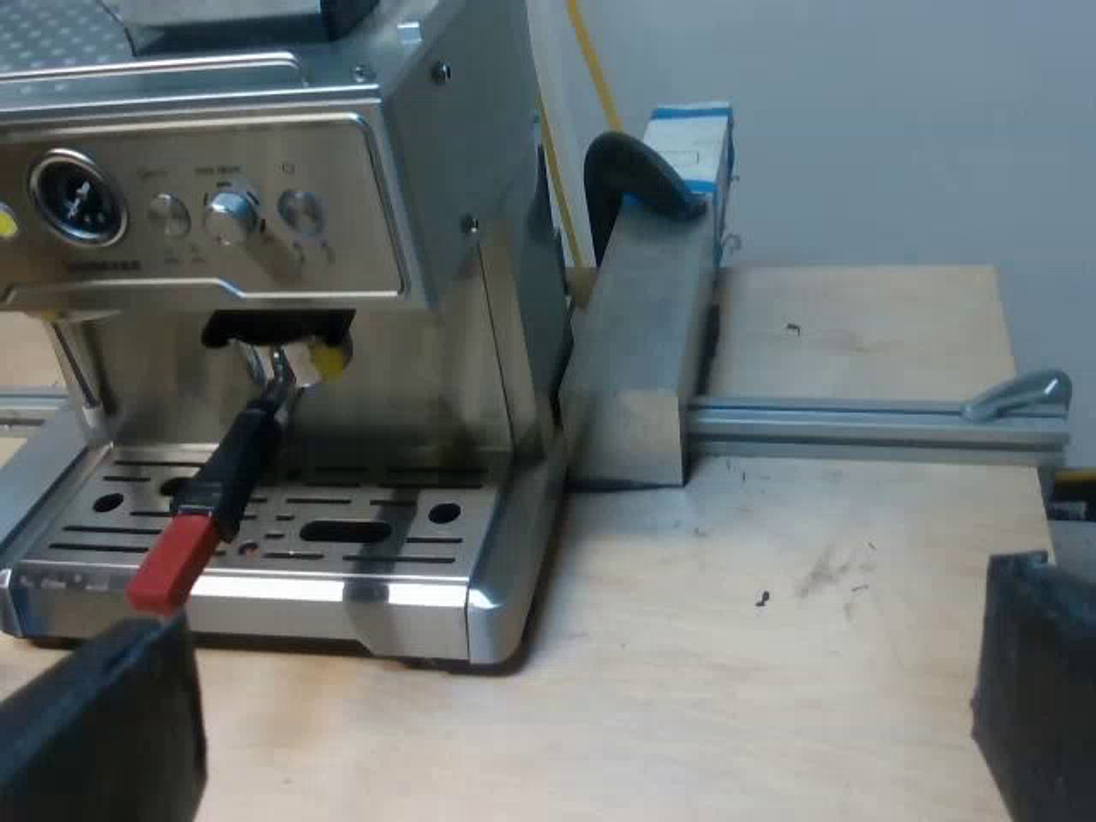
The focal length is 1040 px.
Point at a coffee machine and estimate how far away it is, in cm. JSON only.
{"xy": [283, 214], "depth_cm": 44.7}
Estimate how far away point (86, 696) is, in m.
0.083
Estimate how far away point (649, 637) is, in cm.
59.2
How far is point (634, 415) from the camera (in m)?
0.662
